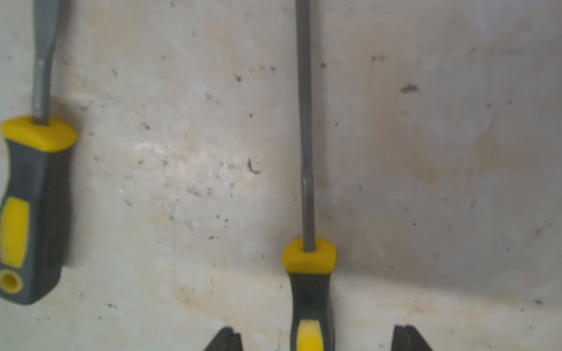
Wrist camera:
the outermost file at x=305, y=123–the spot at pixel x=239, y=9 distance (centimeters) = 3
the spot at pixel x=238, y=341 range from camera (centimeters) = 9
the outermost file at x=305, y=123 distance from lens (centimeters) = 9
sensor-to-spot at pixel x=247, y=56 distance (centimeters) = 9
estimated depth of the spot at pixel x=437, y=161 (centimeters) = 9
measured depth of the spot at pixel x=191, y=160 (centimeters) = 10
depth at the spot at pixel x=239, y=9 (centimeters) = 8
